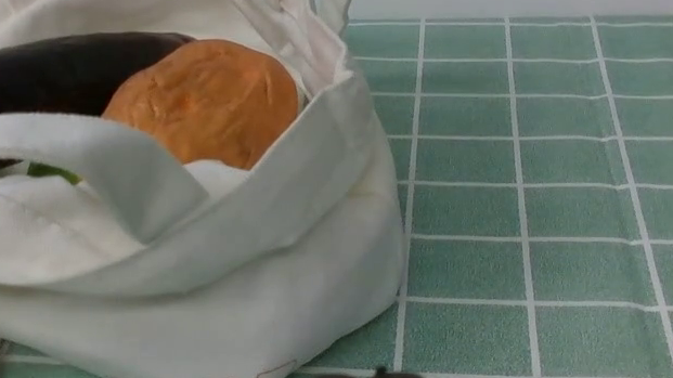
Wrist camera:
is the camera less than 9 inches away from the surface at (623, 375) No.
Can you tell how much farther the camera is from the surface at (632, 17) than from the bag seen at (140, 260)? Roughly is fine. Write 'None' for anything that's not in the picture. 12 inches.
